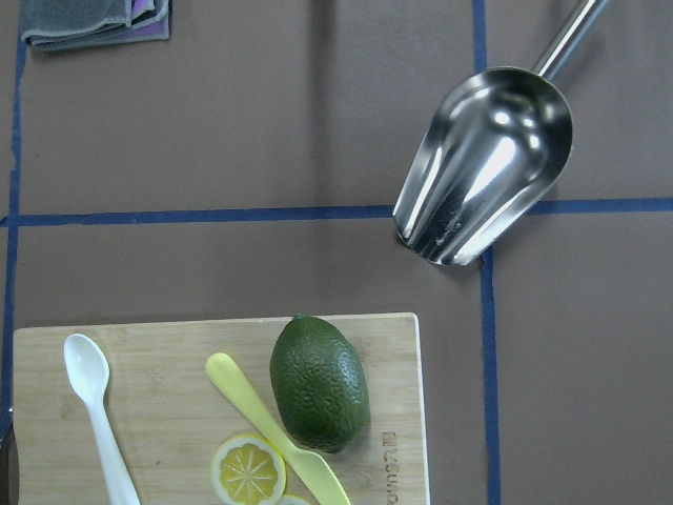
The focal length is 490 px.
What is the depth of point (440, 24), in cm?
39.5
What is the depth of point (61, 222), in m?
0.421
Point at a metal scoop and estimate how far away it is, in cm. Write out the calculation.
Position in the image: (494, 152)
Endpoints: (447, 94), (568, 155)
Size in pixels = √((568 - 447)² + (155 - 94)²) = 136 px
Physical size ≈ 9.5 cm
Distance = focal length · physical size / size in pixels = 490 · 9.5 / 136 = 34.2 cm
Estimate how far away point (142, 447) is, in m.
0.381
